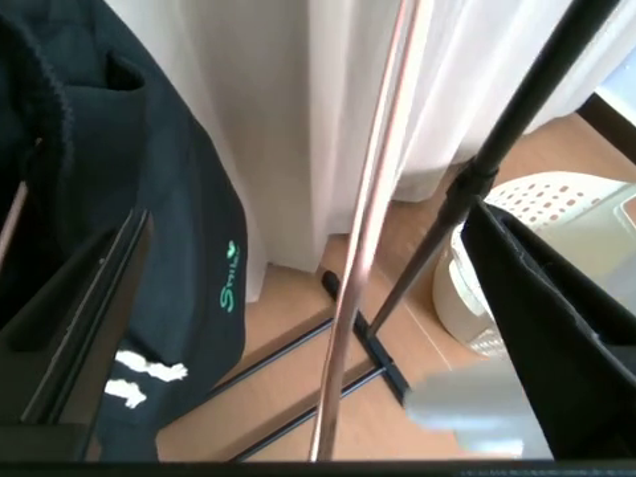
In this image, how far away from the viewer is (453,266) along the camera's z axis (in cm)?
92.3

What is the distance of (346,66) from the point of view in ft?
2.29

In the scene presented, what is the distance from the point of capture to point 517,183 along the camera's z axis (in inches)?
39.93

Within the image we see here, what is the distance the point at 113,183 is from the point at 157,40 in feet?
0.77

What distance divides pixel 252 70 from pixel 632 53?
3.962 ft

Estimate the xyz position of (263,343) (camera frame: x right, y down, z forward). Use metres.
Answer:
(-0.148, 0.278, 1.146)

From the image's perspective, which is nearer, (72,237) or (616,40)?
(72,237)

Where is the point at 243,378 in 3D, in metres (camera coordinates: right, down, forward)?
(-0.194, 0.358, 1.104)

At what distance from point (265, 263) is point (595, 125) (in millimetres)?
1117

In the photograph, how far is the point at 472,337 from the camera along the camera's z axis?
1.04 m

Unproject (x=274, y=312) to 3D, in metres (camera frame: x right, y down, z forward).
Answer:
(-0.120, 0.199, 1.183)

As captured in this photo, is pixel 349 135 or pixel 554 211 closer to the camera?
pixel 349 135

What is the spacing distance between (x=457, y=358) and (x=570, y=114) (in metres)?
0.90

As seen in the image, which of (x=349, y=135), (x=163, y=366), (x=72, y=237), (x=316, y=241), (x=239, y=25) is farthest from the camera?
(x=316, y=241)

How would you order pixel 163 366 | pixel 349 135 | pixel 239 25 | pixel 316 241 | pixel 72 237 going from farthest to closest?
pixel 316 241
pixel 349 135
pixel 239 25
pixel 163 366
pixel 72 237

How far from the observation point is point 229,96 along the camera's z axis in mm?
574

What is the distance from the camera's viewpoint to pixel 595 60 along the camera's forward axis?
1.17m

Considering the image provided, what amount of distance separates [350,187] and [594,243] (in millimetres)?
578

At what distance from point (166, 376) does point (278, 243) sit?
28.27 inches

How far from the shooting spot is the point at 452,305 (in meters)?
1.02

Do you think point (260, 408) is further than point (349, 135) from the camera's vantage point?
Yes

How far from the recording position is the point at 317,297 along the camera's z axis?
1.20 meters

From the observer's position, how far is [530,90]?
0.31 m
